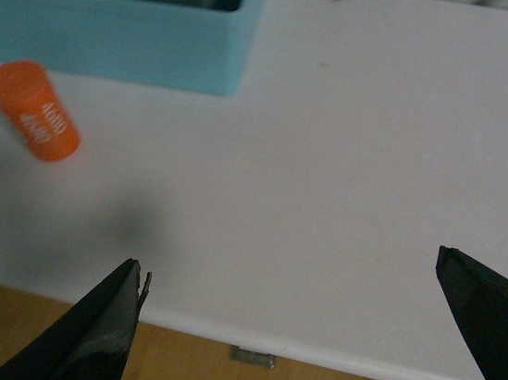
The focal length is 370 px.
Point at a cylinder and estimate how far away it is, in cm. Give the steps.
Location: (33, 111)
Edges: (2, 65), (71, 154)
Size in pixels = √((71 − 2)² + (154 − 65)²) = 113 px
True size ≈ 9.0 cm
Depth = focal length × true size ÷ size in pixels = 370 × 9.0 ÷ 113 = 29.5 cm
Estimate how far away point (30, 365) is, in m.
0.064
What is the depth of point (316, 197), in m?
0.330
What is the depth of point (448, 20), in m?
0.479
